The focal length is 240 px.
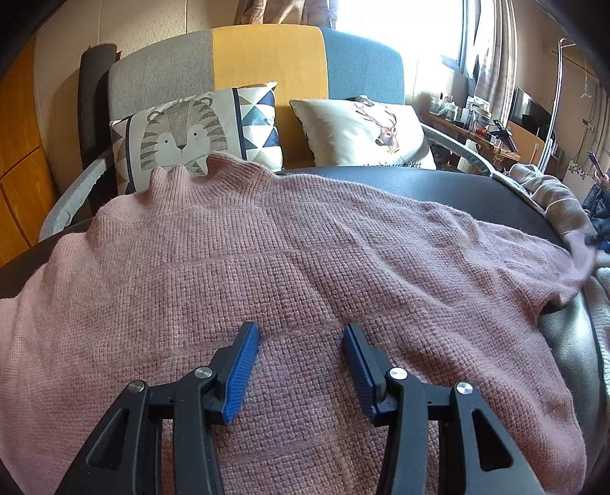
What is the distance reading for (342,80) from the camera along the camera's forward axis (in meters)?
0.636

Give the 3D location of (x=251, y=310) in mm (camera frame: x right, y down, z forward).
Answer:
(-28, 26, 132)

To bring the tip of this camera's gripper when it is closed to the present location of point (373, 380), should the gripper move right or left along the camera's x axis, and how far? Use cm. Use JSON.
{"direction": "right", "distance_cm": 2.6}

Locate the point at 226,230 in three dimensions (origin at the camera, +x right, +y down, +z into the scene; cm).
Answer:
(-5.8, -2.7, 17.6)

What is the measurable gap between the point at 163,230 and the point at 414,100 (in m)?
1.492

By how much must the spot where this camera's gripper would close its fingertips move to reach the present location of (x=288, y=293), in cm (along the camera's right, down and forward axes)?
(-0.7, -1.8, 0.9)

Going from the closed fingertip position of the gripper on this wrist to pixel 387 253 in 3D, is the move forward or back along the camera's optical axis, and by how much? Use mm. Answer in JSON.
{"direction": "forward", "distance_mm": 34}

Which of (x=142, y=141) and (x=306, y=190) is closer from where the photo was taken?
(x=306, y=190)

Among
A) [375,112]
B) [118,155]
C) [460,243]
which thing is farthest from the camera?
[375,112]

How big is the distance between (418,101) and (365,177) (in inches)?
50.44

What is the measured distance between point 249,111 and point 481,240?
0.623 metres

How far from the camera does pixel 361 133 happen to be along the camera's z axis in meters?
0.610

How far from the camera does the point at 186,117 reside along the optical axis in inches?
19.34

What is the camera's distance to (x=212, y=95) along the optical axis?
1.634ft

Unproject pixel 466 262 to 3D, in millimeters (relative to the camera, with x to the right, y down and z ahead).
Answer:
(141, -2, 162)

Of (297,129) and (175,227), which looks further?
(297,129)

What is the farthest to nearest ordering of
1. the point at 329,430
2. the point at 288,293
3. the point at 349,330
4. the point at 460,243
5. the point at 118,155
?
the point at 118,155, the point at 460,243, the point at 288,293, the point at 349,330, the point at 329,430

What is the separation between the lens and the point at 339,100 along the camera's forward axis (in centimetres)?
61.6

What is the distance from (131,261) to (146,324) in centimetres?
6.5

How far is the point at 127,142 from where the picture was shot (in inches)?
17.93

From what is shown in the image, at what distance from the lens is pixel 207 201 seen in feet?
0.674

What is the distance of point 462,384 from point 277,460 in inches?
3.26

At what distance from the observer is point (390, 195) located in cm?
21.9

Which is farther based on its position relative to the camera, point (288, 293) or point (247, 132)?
point (247, 132)

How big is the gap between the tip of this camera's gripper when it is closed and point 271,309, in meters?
0.019

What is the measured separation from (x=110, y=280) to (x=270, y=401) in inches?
5.89

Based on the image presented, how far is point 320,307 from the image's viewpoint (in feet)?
0.438
